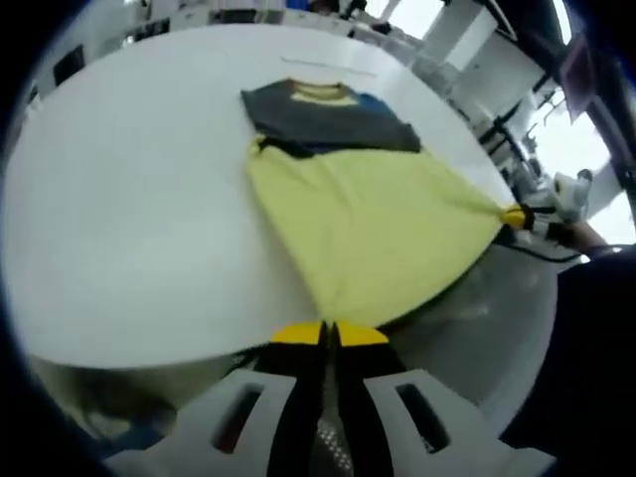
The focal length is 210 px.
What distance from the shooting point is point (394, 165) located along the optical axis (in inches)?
11.44

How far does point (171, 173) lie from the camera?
0.629 ft

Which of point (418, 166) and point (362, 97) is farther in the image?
point (362, 97)

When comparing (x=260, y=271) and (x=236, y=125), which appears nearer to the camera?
(x=260, y=271)

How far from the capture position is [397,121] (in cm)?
38.0

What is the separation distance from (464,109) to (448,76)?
1.600m

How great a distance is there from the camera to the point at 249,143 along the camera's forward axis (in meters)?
0.243

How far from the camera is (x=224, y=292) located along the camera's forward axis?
168 mm

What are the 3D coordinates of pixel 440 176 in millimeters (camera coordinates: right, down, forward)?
(195, -97, 316)

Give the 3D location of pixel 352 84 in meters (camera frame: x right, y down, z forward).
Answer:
(0.064, -0.371, 0.433)

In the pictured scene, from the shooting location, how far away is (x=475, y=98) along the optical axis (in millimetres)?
3107

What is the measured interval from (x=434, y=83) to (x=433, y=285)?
143.26 inches

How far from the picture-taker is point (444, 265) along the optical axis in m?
0.211

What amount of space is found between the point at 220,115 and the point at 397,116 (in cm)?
38.7

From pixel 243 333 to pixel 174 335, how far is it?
6.7 cm

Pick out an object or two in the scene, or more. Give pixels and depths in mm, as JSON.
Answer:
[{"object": "T-shirt", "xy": [369, 214], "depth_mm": 225}]

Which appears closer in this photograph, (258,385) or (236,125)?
(258,385)

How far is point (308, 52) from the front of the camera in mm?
478
